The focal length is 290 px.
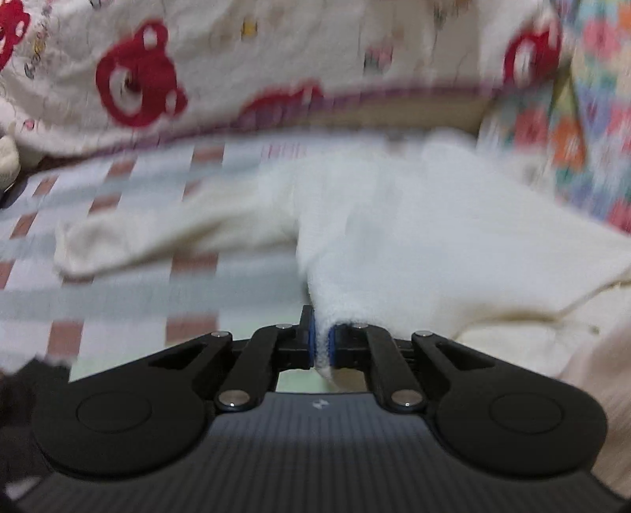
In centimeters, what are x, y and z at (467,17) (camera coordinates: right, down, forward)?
(35.5, -54.8, 48.6)

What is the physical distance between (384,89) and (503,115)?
0.384m

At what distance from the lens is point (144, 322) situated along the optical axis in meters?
0.327

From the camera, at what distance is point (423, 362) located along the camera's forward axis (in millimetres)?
81

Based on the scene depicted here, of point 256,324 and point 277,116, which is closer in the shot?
point 256,324

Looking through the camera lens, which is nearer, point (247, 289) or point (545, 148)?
point (247, 289)

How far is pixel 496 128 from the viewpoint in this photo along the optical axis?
707 mm

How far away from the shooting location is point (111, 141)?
1.835ft

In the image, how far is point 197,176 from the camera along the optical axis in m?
0.529

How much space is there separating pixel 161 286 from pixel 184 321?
0.069 metres

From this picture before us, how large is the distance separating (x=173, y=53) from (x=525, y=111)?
0.930 meters

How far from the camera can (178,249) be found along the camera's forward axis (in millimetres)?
409

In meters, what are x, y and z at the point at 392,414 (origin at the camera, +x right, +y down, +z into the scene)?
(0.016, 0.038, 0.056)

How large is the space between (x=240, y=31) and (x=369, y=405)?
0.644 metres

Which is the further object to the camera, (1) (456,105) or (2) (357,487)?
(1) (456,105)

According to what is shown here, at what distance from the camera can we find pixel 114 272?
368 millimetres

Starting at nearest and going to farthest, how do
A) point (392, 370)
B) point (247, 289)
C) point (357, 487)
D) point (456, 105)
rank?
point (357, 487)
point (392, 370)
point (247, 289)
point (456, 105)

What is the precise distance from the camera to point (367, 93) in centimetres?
62.8

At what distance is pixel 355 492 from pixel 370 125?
75.4cm

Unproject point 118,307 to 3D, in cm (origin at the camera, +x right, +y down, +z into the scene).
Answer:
(-28.0, 8.8, 33.3)

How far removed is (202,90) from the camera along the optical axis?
1.790 feet

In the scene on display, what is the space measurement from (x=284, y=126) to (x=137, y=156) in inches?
14.09

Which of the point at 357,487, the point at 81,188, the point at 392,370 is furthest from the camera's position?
the point at 81,188
